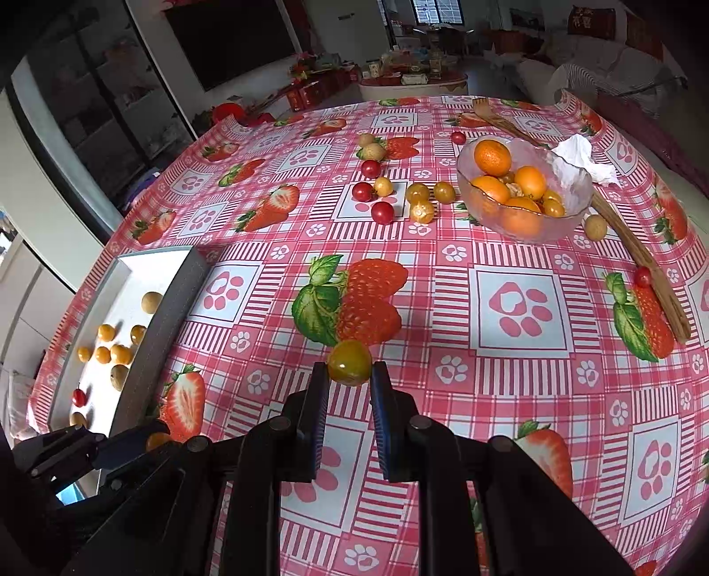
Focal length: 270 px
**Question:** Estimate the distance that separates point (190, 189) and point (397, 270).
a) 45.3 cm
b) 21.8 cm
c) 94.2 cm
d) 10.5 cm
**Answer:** a

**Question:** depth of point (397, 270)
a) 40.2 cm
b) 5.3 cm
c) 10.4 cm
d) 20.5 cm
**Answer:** d

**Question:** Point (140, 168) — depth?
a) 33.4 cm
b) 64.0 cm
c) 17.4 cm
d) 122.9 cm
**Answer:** d

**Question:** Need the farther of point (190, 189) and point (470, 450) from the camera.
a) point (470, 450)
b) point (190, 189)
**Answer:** b

